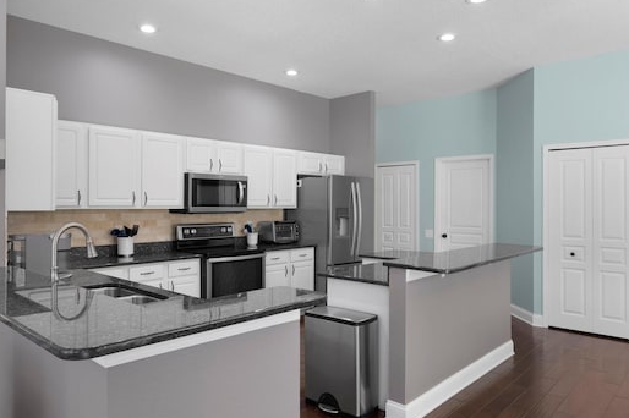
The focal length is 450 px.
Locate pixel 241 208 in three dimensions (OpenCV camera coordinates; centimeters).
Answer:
(-82, -1, 516)

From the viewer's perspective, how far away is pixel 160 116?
482 cm

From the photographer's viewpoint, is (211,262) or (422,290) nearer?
(422,290)

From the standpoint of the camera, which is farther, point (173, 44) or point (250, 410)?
point (173, 44)

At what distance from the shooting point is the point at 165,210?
195 inches

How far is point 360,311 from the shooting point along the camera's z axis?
10.7 ft

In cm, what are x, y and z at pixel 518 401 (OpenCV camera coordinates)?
(145, 137, 321)

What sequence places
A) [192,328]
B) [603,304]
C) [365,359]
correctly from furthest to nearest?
1. [603,304]
2. [365,359]
3. [192,328]

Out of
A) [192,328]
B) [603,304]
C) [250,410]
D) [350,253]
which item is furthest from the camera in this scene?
[350,253]

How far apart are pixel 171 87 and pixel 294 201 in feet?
6.63

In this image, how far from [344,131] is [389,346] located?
4.04 metres

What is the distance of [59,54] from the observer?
4.11 m

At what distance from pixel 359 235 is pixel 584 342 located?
278 centimetres

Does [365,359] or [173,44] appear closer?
[365,359]

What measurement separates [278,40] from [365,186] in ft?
8.04

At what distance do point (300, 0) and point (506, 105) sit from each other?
3.48 m

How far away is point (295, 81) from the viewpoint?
18.9ft

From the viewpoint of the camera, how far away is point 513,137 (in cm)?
564

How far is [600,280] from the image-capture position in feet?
15.8

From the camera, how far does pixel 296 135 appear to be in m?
6.21

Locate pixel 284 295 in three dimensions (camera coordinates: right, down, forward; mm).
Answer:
(-122, 353, 1863)

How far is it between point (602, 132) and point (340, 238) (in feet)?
10.4

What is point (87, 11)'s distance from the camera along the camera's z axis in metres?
3.75
